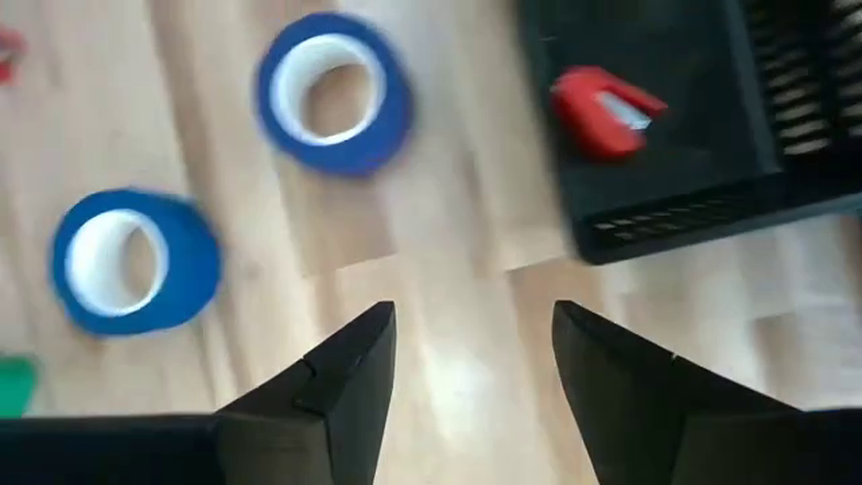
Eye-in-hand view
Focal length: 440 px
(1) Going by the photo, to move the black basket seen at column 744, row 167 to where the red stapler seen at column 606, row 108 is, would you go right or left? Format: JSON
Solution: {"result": "left"}
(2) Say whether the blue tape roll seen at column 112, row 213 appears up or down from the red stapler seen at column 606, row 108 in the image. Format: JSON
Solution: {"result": "down"}
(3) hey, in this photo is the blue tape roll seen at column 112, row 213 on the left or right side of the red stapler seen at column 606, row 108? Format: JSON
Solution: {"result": "left"}
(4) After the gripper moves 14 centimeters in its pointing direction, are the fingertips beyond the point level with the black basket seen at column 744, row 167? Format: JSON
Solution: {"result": true}
